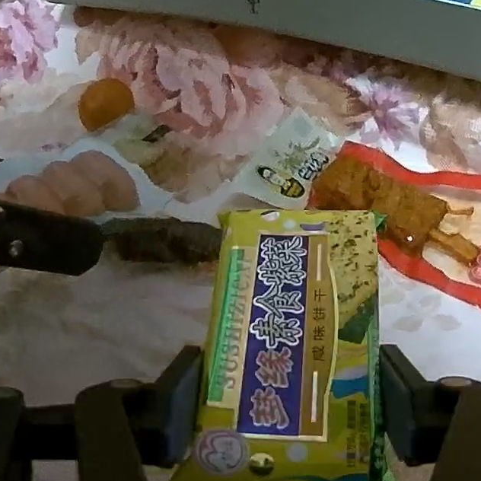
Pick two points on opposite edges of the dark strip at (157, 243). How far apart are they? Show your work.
Actual span ≈ 2.0 cm
Edge pixels: (156, 263), (159, 218)
Span in pixels = √((159 - 156)² + (263 - 218)²) = 45 px
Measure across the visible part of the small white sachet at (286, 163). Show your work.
Actual span ≈ 3.4 cm
Edge pixels: (260, 148), (313, 180)
Span in pixels = √((313 - 260)² + (180 - 148)²) = 62 px
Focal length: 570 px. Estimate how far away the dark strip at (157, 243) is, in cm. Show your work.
Depth = focal length · actual span / span in pixels = 570 · 2.0 / 45 = 25.3 cm
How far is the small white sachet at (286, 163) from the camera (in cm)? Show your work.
Depth = focal length · actual span / span in pixels = 570 · 3.4 / 62 = 31.3 cm
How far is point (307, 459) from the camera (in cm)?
11.7
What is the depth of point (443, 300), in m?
0.24
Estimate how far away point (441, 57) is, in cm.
26.4
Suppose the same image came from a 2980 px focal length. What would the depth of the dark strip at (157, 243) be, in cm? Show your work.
Depth = focal length · actual span / span in pixels = 2980 · 2.0 / 45 = 132.4 cm
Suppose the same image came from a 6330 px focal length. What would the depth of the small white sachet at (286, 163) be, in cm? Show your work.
Depth = focal length · actual span / span in pixels = 6330 · 3.4 / 62 = 347.1 cm
